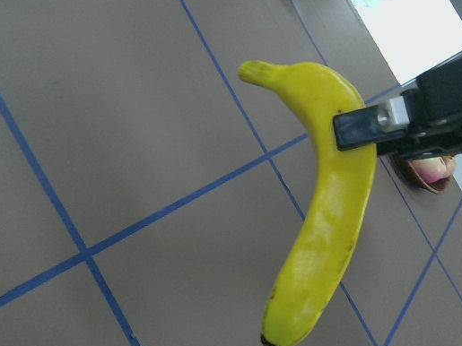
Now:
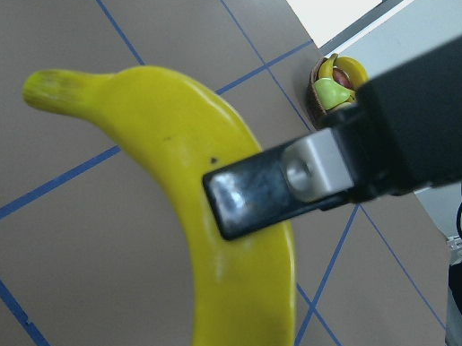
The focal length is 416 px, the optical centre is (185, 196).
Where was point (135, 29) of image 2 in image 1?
[235, 72]
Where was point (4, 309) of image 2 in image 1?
[115, 322]
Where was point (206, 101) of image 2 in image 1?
moved
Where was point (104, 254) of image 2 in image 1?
[196, 282]
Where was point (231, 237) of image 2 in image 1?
moved
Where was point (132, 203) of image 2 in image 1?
[222, 237]
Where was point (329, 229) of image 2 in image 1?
[404, 277]
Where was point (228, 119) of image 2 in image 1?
moved
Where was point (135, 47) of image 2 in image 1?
[234, 90]
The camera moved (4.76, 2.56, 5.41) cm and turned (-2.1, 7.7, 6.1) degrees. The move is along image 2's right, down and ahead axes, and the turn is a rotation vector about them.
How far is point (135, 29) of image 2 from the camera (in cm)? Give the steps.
Same point in image 1: (235, 72)
Lens distortion: small
Corrected for the turn = (235, 72) rotated by (2.1, -7.7, -6.1) degrees = (165, 54)
Disparity in x = 165 − 135 = 30 px
Pixels from centre = 165 − 185 = -20 px
Depth = (focal length × move right − pixels from centre × move ahead) / disparity = (416 × 4.76 − (-20) × 5.41) / 30 = (1980.16 − (-108.2)) / 30 = 2088.36 / 30 = 69.6 cm
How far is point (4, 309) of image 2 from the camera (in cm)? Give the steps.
Same point in image 1: (115, 322)
Lens distortion: small
Corrected for the turn = (115, 322) rotated by (2.1, -7.7, -6.1) degrees = (70, 319)
Disparity in x = 70 − 4 = 66 px
Pixels from centre = 70 − 185 = -115 px
Depth = (focal length × move right − pixels from centre × move ahead) / disparity = (416 × 4.76 − (-115) × 5.41) / 66 = (1980.16 − (-622.15)) / 66 = 2602.31 / 66 = 39.4 cm
